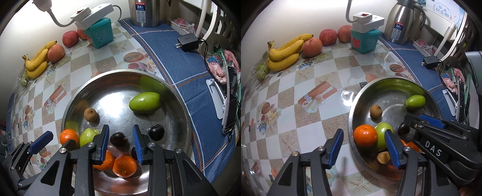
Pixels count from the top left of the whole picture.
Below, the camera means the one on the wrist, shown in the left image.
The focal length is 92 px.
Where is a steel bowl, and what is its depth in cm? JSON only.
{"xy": [179, 108], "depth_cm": 13.5}
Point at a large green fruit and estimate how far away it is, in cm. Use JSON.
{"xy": [144, 102], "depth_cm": 14.3}
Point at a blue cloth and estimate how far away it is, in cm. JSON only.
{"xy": [165, 52], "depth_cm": 21.0}
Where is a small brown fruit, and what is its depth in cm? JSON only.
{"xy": [90, 114], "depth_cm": 16.3}
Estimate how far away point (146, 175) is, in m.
0.129
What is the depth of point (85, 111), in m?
0.168
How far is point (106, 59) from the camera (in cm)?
22.8
